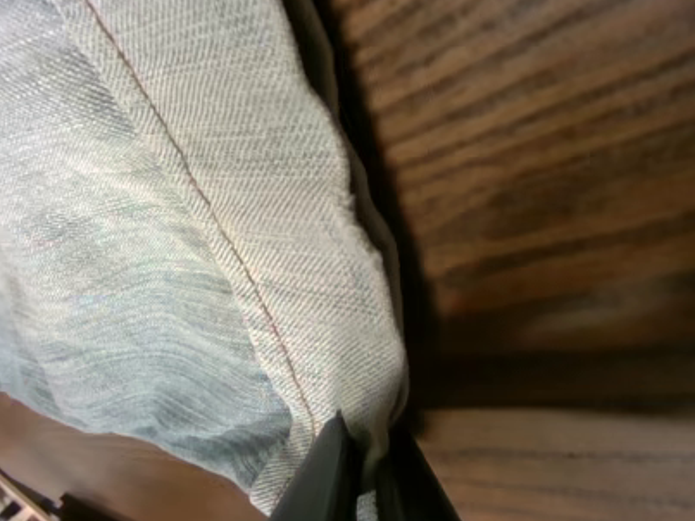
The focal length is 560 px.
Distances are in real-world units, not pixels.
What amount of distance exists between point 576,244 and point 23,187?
11.6 centimetres

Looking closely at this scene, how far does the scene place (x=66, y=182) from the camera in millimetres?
113

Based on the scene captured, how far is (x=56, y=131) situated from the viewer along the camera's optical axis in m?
0.104

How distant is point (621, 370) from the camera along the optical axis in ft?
0.229

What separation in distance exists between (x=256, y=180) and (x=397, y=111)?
0.025 meters

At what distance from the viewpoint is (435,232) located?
0.238ft

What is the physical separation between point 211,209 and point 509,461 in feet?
0.217

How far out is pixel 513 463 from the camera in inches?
3.80

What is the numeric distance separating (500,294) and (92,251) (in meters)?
0.092

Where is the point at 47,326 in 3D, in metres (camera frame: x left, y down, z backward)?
(0.085, 0.019, -0.161)

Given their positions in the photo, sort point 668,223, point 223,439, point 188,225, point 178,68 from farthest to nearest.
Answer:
point 223,439
point 188,225
point 178,68
point 668,223

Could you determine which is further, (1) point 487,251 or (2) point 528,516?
(2) point 528,516

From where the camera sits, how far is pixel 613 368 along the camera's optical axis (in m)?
0.071

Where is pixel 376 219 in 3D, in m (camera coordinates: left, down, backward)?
(-0.004, -0.005, -0.075)

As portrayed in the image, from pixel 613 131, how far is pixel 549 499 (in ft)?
0.236

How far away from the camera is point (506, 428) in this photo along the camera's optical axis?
91mm

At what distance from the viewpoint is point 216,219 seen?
90 mm

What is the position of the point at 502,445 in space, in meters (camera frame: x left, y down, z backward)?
(-0.026, 0.031, -0.095)

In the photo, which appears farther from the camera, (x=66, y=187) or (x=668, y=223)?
(x=66, y=187)

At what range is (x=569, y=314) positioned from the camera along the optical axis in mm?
69

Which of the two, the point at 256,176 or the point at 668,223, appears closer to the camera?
the point at 668,223

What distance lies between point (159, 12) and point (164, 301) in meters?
0.064

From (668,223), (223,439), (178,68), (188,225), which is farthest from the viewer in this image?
(223,439)
